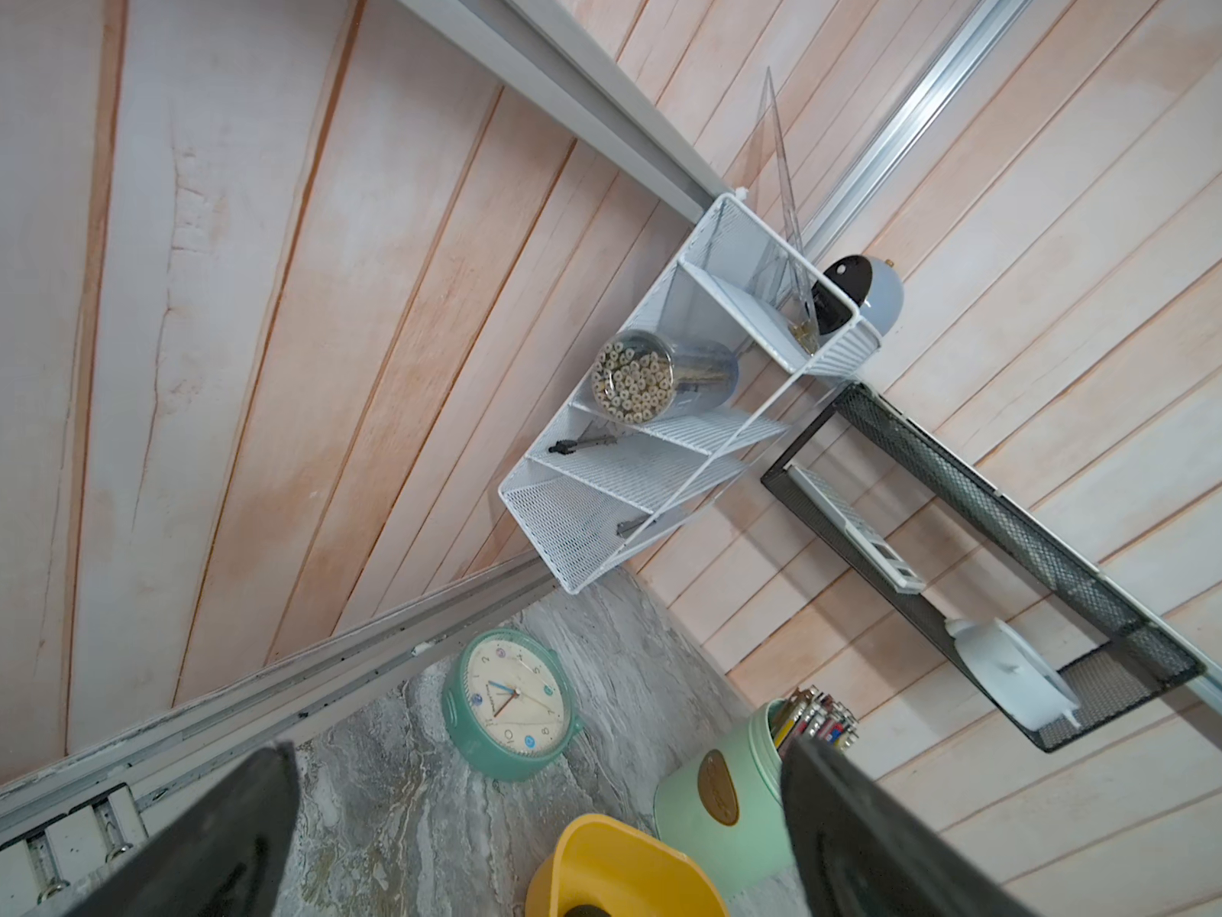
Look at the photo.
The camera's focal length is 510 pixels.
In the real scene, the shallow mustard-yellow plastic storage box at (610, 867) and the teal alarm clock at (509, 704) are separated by 0.14 metres, point to point.
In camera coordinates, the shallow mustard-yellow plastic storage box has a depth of 0.40 metres.
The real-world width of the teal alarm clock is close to 0.13 metres.
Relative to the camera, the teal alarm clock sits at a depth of 0.46 metres.
